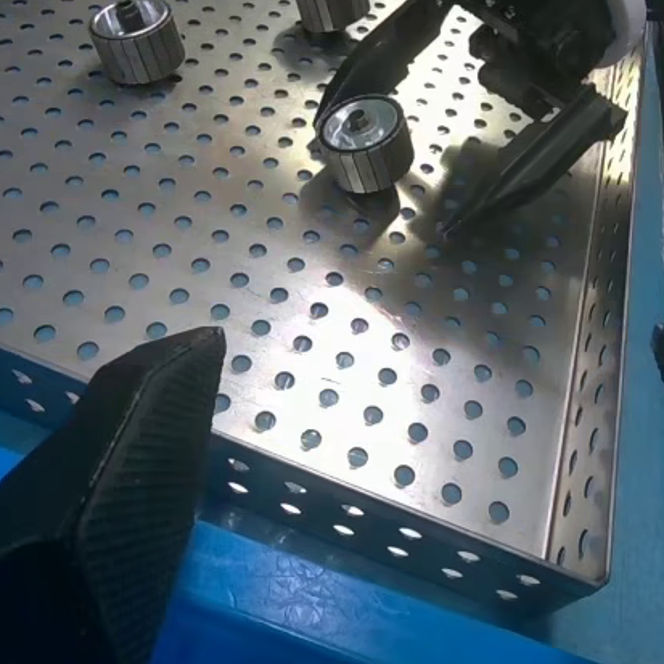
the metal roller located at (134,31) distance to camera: 27.4 cm.
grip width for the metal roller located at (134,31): 3.5 cm.
